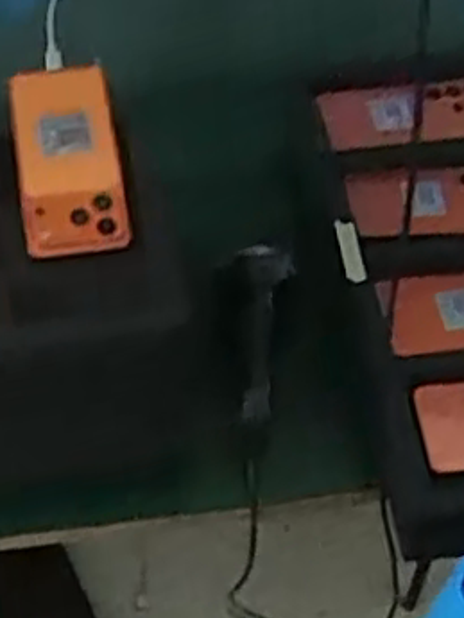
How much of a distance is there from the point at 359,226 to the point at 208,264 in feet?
0.46

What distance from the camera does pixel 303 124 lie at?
45.26 inches

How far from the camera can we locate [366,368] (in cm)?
81.7

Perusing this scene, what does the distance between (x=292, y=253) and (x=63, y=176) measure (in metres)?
0.19

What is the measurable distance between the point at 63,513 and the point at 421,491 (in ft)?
0.88

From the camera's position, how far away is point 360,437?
79.9 centimetres

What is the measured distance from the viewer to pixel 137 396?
30.48 inches

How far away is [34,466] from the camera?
0.76 meters

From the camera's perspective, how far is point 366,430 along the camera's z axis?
0.80 meters

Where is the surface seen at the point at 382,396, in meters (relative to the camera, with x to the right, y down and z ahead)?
(0.116, 0.068, 0.803)

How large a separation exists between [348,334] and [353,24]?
0.65m

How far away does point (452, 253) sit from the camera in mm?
874

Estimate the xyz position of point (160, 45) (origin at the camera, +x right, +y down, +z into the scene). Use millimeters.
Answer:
(-87, -314, 1289)

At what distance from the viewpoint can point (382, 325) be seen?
83.5 cm

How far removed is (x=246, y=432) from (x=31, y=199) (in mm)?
237

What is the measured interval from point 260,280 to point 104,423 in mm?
171

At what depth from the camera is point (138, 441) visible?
0.78 meters

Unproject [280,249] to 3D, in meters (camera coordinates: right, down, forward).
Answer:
(0.039, -0.047, 0.850)
